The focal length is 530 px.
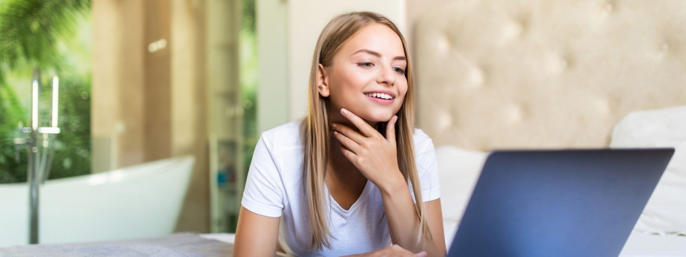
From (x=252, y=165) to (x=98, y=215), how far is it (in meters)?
1.42

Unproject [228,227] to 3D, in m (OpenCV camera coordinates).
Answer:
(-0.56, 0.49, 2.61)

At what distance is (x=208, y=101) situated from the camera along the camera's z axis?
2.48 meters

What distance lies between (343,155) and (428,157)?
0.60ft

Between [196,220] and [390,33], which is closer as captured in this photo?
[390,33]

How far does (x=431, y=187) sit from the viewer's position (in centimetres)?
109

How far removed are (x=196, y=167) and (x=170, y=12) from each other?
72cm

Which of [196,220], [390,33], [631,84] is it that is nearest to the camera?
[390,33]

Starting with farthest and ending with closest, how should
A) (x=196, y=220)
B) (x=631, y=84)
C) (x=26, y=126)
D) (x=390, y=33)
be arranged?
1. (x=196, y=220)
2. (x=26, y=126)
3. (x=631, y=84)
4. (x=390, y=33)

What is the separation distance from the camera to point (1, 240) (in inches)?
78.1

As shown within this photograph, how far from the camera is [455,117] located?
2068 mm

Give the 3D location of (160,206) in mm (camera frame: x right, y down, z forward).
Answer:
(-797, 342, 2318)

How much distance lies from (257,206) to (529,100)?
47.7 inches

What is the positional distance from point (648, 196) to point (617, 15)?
106 cm

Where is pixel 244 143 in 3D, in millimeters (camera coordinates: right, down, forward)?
(-480, 72, 2572)

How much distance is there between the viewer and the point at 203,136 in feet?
8.11

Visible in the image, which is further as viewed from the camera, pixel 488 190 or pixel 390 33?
pixel 390 33

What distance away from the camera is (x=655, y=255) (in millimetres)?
1074

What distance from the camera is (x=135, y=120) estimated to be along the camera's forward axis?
2266 mm

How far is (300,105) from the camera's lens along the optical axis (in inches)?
99.3

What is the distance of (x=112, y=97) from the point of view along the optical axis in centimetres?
220

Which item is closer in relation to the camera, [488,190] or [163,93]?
[488,190]

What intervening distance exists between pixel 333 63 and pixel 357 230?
0.34m
